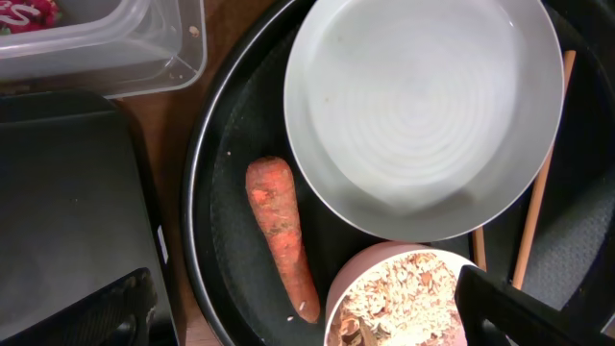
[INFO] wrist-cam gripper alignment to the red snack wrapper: 15.7 centimetres left and 7.6 centimetres up.
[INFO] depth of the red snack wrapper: 17.3 centimetres.
